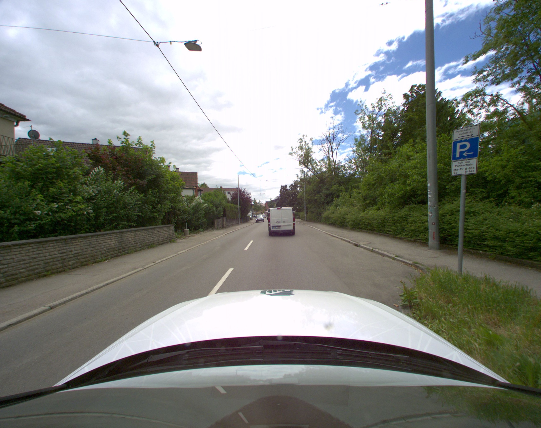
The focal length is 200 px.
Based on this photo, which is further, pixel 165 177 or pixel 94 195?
pixel 165 177

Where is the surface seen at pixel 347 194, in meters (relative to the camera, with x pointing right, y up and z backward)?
(8.49, 2.09, -23.43)

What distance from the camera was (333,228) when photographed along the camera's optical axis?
1805 centimetres

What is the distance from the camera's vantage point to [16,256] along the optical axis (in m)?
4.58

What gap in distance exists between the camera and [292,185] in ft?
195

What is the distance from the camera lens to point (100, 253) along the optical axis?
683cm

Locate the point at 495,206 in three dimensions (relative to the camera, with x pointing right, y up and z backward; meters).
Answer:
(7.92, 0.22, -7.26)

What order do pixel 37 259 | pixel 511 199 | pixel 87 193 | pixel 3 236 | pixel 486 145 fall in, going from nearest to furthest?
pixel 37 259 < pixel 3 236 < pixel 511 199 < pixel 87 193 < pixel 486 145

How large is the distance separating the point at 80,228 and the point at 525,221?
1390 centimetres

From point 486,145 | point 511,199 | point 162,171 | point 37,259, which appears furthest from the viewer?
point 162,171

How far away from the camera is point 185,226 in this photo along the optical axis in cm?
1888

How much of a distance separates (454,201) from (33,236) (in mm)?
13592

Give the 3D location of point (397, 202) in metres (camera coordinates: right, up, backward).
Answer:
(6.38, 0.51, -10.44)

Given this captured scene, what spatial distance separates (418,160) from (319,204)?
1805 centimetres

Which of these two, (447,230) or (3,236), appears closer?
(3,236)

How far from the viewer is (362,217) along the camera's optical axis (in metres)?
13.9

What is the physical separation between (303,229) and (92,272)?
14875mm

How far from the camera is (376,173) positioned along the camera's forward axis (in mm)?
12962

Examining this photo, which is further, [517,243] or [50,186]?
[50,186]

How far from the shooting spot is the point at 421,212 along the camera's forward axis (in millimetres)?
8600

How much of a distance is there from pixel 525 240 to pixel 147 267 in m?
10.4

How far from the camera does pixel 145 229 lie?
437 inches

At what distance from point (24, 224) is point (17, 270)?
1.80 metres
